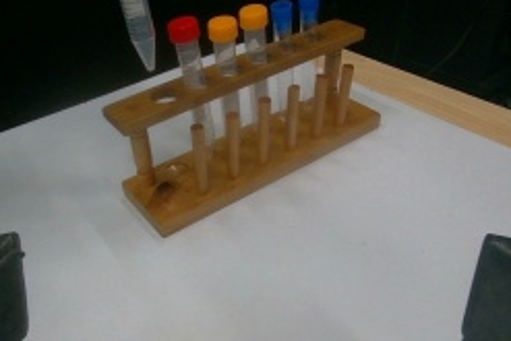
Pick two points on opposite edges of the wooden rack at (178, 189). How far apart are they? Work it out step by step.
Real size ≈ 19.2 cm
Opposite edges: (138, 170), (348, 87)
Size in the image = √((348 - 138)² + (170 - 87)²) = 226 px
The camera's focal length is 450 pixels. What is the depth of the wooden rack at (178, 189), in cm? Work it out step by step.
Distance = focal length · real size / size in the image = 450 · 19.2 / 226 = 38.2 cm
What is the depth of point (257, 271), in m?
0.312
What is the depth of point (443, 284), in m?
0.289
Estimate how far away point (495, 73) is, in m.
1.458
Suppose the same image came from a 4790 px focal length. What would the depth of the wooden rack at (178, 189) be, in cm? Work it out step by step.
Distance = focal length · real size / size in the image = 4790 · 19.2 / 226 = 406.9 cm
